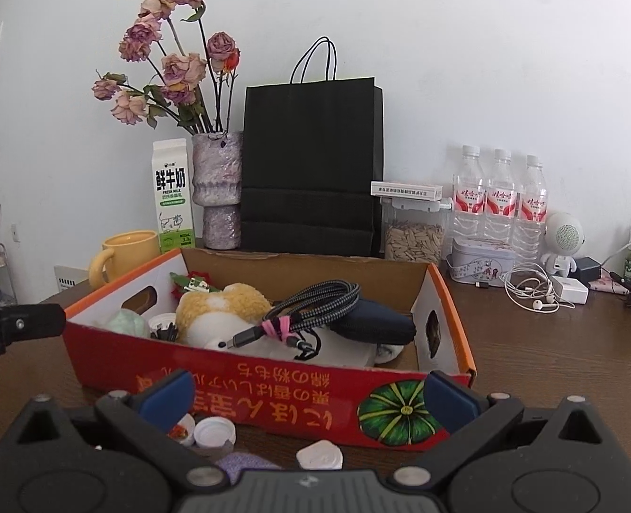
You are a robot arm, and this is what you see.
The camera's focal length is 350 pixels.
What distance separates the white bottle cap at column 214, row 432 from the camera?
~8.5 inches

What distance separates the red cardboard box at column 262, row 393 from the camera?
~8.4 inches

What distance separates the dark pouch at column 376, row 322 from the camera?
~10.4 inches

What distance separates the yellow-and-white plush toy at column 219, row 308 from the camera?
~12.4 inches

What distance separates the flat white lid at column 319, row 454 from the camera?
~7.8 inches

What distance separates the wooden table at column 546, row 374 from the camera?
~11.4 inches

